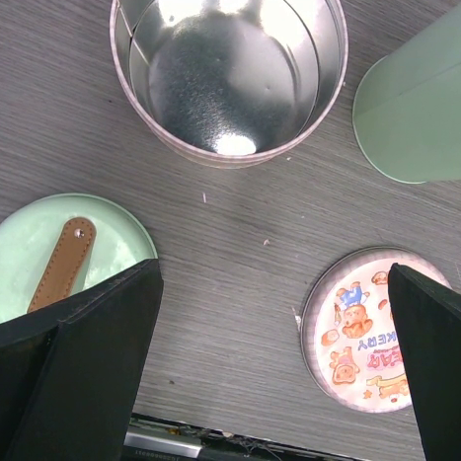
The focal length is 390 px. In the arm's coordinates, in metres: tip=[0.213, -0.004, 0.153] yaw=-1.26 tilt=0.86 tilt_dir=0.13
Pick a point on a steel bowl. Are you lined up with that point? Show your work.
Steel bowl: at (232, 71)
Going straight down, the gripper lands at: (235, 240)
Gap right in the picture ≈ -0.005 m
Gap up in the picture ≈ 0.123 m
Picture right, in the arm's axes = (cos(yaw), sin(yaw)) = (cos(-1.26), sin(-1.26)) = (0.306, -0.952)
Picture up, in the arm's axes = (-sin(yaw), cos(yaw)) = (0.952, 0.306)
Move = gap right * picture right + gap up * picture up = -0.005 * (0.306, -0.952) + 0.123 * (0.952, 0.306) = (0.116, 0.042) m
Target = tip + move = (0.213, -0.004) + (0.116, 0.042) = (0.329, 0.038) m
Distance to move = sqrt(0.116^2 + 0.042^2) = 0.123 m
Lined up (within 0.02 m)? 0.123 >= 0.02, so no
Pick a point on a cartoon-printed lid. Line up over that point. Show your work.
Cartoon-printed lid: at (350, 347)
Going straight down, the gripper lands at: (235, 240)
Gap right in the picture ≈ 0.088 m
Gap up in the picture ≈ -0.082 m
Picture right, in the arm's axes = (cos(yaw), sin(yaw)) = (cos(-1.26), sin(-1.26)) = (0.306, -0.952)
Picture up, in the arm's axes = (-sin(yaw), cos(yaw)) = (0.952, 0.306)
Move = gap right * picture right + gap up * picture up = 0.088 * (0.306, -0.952) + (-0.082) * (0.952, 0.306) = (-0.051, -0.109) m
Target = tip + move = (0.213, -0.004) + (-0.051, -0.109) = (0.162, -0.113) m
Distance to move = sqrt((-0.051)^2 + (-0.109)^2) = 0.120 m
Lined up to begin with (within 0.02 m)? 0.120 >= 0.02, so no
